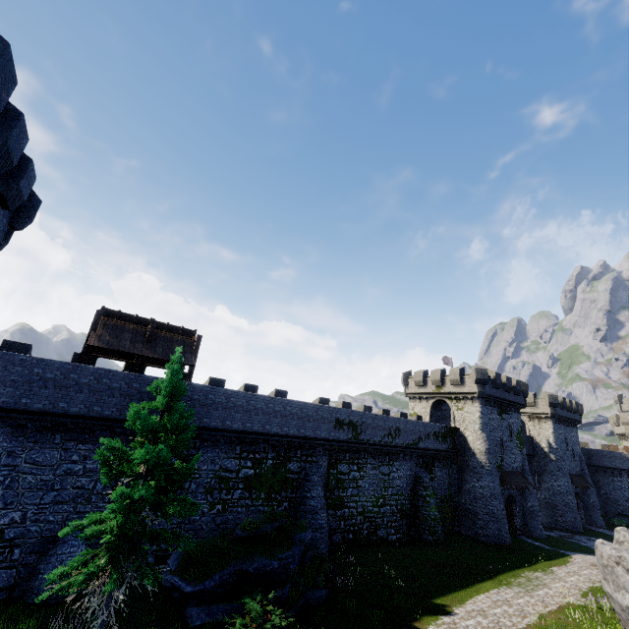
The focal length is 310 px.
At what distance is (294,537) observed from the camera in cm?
1803

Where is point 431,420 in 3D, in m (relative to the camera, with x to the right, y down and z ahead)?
(14.74, 13.26, 39.47)

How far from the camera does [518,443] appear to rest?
125 feet

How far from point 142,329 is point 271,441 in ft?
38.7

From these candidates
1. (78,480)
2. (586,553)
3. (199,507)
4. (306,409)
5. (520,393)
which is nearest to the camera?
(199,507)

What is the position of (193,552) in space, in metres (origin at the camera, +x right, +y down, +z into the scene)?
(-5.87, 11.53, 15.22)

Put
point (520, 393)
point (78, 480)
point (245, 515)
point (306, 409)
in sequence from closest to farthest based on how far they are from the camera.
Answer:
point (78, 480), point (245, 515), point (306, 409), point (520, 393)

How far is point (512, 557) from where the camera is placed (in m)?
26.3

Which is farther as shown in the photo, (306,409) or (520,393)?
(520,393)

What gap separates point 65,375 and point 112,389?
231 cm

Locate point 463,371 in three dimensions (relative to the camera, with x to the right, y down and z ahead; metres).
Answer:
(17.78, 6.87, 37.56)

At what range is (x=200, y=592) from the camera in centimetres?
1380

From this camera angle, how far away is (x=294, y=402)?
24.2 metres

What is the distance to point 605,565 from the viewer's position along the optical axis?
10430 millimetres

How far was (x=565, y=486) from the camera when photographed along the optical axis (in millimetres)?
42312

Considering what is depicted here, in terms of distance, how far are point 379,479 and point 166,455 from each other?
885 inches

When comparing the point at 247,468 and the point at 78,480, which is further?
the point at 247,468

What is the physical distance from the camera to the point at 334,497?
25.2 meters

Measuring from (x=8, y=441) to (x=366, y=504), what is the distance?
969 inches

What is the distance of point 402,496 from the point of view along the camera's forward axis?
96.7 feet

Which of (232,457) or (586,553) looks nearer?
(232,457)

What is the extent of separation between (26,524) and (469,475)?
3593cm

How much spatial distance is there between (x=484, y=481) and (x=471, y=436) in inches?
171
